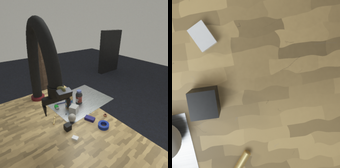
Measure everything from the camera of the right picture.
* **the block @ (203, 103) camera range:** 20cm.
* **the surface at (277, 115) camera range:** 25cm.
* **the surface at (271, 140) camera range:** 25cm.
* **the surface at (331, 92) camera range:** 25cm.
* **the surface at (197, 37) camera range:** 21cm.
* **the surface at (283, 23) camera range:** 23cm.
